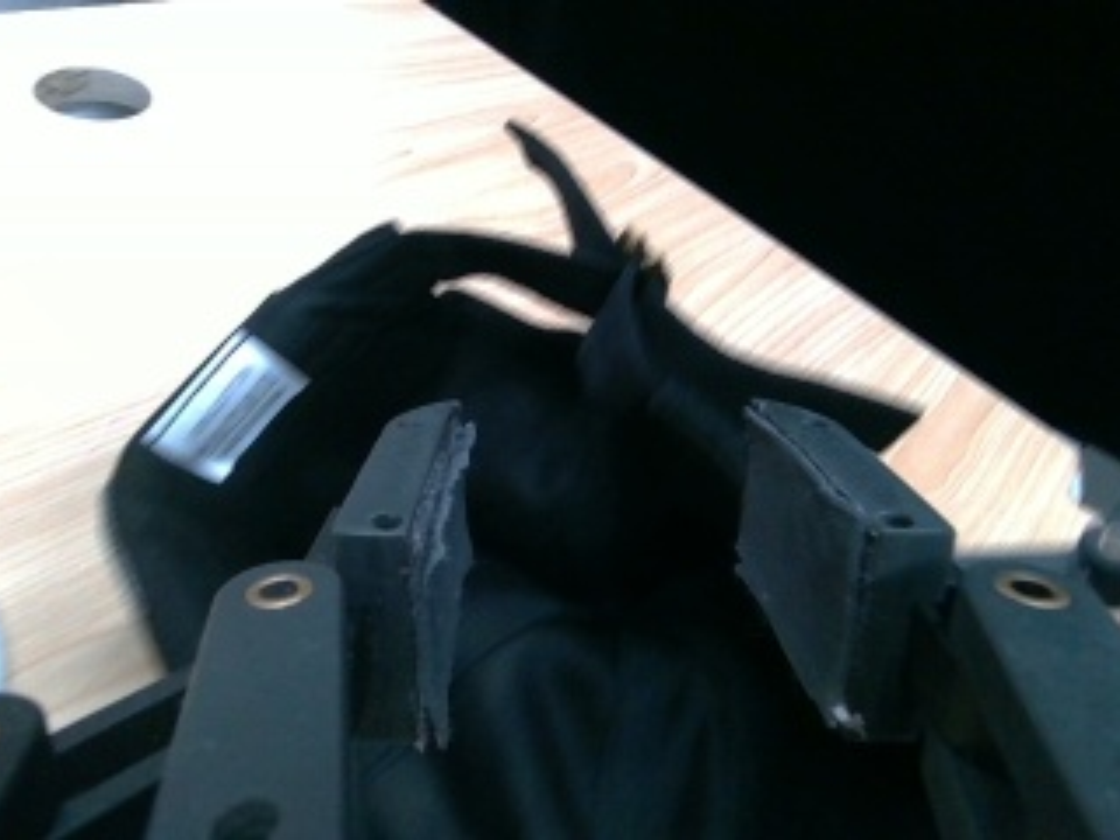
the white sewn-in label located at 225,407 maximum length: 32 mm
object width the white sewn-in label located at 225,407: 18 mm
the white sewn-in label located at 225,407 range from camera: 170 mm
